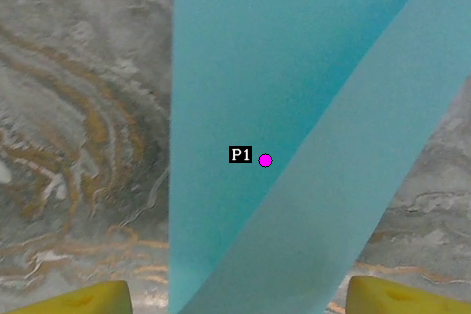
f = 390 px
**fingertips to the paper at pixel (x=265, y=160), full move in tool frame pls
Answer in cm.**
right 0.7, up 2.5, forward 2.4

